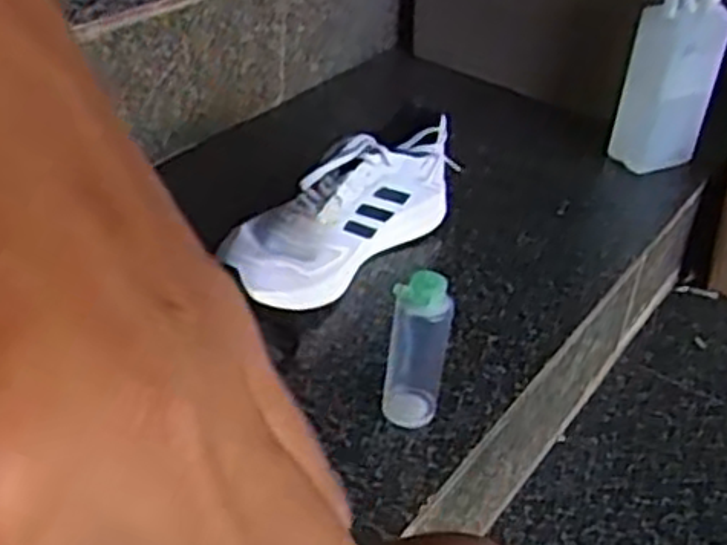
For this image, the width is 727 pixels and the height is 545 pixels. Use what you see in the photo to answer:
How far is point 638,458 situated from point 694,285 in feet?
1.144

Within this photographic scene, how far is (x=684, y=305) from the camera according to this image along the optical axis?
4.064 feet

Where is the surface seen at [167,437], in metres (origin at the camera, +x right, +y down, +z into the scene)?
(-0.024, 0.020, 0.117)

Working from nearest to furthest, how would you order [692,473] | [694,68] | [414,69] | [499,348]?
[499,348] < [692,473] < [694,68] < [414,69]

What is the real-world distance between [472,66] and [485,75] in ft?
0.137

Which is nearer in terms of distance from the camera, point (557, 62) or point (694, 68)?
point (694, 68)

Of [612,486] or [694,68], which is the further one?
[694,68]

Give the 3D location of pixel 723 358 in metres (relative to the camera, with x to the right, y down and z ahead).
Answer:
(0.433, 0.104, 1.143)

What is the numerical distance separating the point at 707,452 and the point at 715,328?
234 mm

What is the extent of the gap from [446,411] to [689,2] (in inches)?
23.70

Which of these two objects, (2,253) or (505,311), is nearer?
(2,253)

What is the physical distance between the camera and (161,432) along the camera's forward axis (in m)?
0.116

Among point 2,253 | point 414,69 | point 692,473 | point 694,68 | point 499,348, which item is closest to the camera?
point 2,253

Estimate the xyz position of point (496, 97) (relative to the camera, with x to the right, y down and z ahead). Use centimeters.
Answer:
(19.6, -25.7, 141.8)

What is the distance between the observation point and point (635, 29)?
3.938 feet

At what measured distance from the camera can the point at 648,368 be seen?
3.642ft

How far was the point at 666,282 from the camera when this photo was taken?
4.117ft

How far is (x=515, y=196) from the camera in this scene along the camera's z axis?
1.106 m

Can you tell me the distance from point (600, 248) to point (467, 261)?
0.500ft

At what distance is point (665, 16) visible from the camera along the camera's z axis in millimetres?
1107

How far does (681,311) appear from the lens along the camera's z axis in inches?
48.20

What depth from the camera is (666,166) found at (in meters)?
1.233

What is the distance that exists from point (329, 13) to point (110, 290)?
117.6 cm
